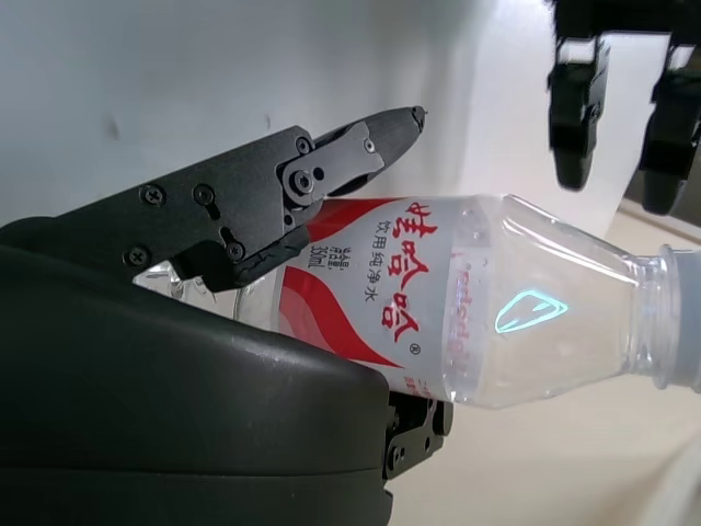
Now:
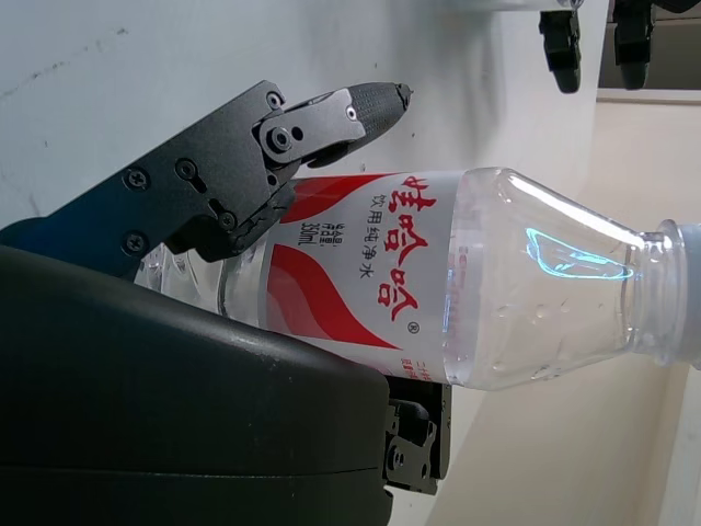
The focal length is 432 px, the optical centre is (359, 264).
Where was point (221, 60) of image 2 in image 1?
out of view
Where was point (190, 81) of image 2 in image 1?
out of view
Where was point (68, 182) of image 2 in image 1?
out of view
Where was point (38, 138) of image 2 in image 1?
out of view
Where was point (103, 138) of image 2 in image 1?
out of view
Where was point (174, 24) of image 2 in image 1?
out of view
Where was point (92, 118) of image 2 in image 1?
out of view
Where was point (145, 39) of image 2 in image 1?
out of view
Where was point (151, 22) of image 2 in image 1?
out of view
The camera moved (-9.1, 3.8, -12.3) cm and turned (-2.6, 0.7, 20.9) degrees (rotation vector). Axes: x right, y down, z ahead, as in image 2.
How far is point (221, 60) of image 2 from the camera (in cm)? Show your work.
In image 1: out of view, so can't triangulate
Depth ≈ 16.5 cm
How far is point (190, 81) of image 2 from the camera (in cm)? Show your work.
In image 1: out of view, so can't triangulate
Depth ≈ 15.7 cm
